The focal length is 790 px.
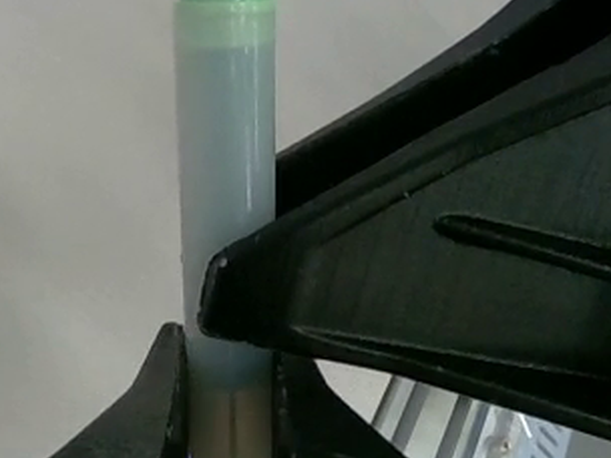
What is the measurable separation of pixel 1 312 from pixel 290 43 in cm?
24.2

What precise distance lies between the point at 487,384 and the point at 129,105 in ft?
0.94

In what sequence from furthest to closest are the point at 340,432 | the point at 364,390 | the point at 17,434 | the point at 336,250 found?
the point at 364,390, the point at 17,434, the point at 336,250, the point at 340,432

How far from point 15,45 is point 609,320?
29.6cm

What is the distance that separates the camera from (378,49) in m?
0.51

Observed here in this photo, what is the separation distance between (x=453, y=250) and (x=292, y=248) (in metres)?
0.02

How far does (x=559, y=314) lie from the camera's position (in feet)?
0.41

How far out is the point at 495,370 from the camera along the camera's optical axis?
0.12 meters

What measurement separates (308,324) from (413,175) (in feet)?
0.09

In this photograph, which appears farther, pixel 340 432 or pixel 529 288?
pixel 529 288

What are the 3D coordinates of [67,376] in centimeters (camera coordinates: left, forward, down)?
(9.5, 30.8, 5.9)

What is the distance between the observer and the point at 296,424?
0.10m

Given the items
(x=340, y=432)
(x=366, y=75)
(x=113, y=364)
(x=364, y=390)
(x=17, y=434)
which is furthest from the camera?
(x=366, y=75)

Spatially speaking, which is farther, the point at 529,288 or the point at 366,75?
the point at 366,75

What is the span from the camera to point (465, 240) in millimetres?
117

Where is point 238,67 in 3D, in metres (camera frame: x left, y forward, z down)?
(0.009, 0.108, -0.022)

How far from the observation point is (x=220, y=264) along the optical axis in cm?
11.1

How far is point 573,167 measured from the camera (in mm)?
117

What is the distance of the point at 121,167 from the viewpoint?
0.36m

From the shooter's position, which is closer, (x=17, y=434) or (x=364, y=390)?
(x=17, y=434)

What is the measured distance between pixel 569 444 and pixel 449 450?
110mm

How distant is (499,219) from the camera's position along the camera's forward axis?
11.8 cm

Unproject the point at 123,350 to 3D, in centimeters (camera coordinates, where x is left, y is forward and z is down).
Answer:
(7.7, 32.7, 5.1)
